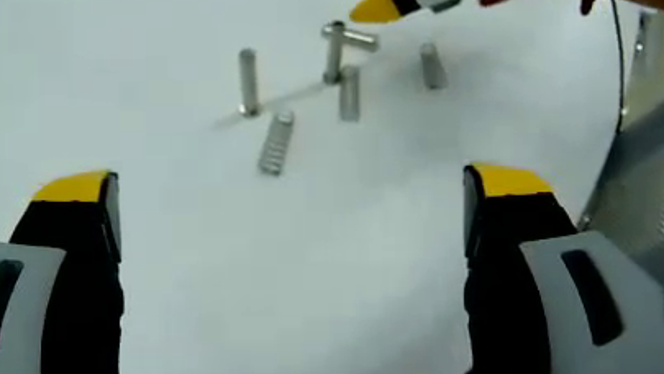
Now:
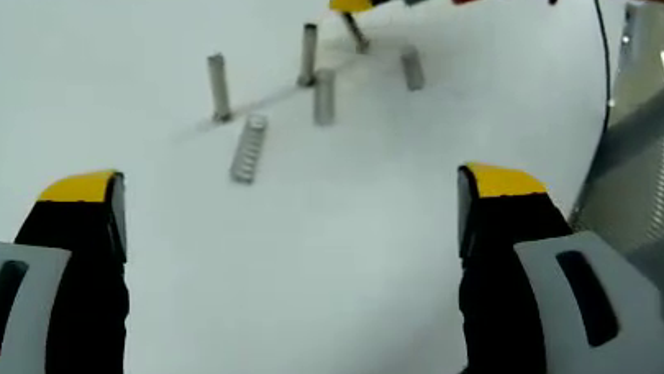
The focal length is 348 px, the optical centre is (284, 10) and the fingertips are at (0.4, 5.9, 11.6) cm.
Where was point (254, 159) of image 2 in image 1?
[281, 153]
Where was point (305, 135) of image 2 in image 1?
[331, 131]
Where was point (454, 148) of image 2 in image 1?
[471, 147]
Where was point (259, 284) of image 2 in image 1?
[283, 276]
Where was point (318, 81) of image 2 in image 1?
[344, 77]
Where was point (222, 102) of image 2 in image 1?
[250, 96]
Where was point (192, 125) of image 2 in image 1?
[219, 119]
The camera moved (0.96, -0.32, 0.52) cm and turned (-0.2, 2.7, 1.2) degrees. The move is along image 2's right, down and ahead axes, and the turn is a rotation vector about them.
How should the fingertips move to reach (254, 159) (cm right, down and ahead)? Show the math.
Match in image 1: (281, 153)
Lens distortion: too large to triangulate
Depth by eye ≈ 22.5 cm
Right of the camera ≈ -2.1 cm
Down from the camera ≈ 10.4 cm
From the fingertips = (right, down, depth) - fingertips = (-2.1, 10.4, 22.5) - (0.4, 5.9, 11.6) = (-2.5, 4.5, 10.9) cm
Between the fingers? no
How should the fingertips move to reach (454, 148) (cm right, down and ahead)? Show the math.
Match in image 1: (471, 147)
Lens distortion: too large to triangulate
Depth by eye ≈ 23.0 cm
Right of the camera ≈ 13.1 cm
Down from the camera ≈ 10.6 cm
From the fingertips = (right, down, depth) - fingertips = (13.1, 10.6, 23.0) - (0.4, 5.9, 11.6) = (12.7, 4.7, 11.4) cm
Between the fingers? no
